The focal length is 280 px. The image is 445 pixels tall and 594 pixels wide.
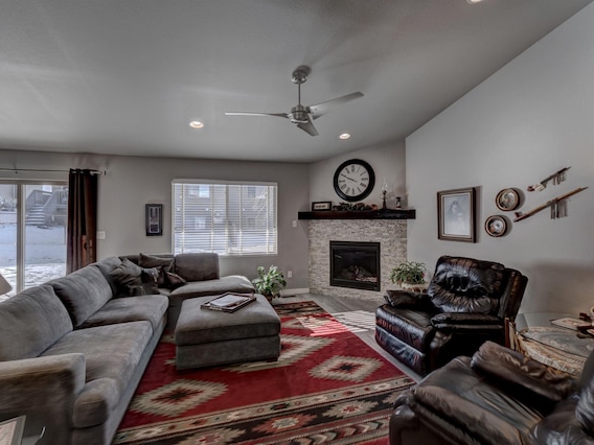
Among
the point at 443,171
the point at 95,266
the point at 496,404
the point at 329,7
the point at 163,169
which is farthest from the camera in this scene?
the point at 163,169

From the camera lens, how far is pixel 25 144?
3971 mm

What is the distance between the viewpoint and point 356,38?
231 centimetres

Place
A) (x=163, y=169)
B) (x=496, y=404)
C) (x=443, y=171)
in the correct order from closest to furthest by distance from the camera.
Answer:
(x=496, y=404), (x=443, y=171), (x=163, y=169)

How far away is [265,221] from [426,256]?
279 cm

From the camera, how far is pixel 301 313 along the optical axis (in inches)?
163

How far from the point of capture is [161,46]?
2184 mm

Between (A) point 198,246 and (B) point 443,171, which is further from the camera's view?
(A) point 198,246

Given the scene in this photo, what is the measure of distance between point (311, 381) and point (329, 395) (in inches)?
8.9

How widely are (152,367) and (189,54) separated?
281 cm

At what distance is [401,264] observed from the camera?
14.7 feet

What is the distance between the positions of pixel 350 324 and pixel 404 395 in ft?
7.38

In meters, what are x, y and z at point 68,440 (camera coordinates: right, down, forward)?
(-1.19, 1.14, 1.46)

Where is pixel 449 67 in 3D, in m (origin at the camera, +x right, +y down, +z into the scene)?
(1.57, -1.60, 2.90)

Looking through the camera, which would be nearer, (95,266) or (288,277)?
(95,266)

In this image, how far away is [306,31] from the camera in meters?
2.17

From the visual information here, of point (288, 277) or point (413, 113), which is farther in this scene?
point (288, 277)

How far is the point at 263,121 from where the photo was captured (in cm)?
362

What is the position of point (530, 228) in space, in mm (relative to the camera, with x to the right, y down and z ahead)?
(2400, 59, 2891)

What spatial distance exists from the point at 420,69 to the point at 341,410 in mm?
3168

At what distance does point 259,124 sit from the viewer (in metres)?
3.69

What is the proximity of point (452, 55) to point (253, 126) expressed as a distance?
7.68 feet

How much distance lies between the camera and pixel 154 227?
4.69 meters
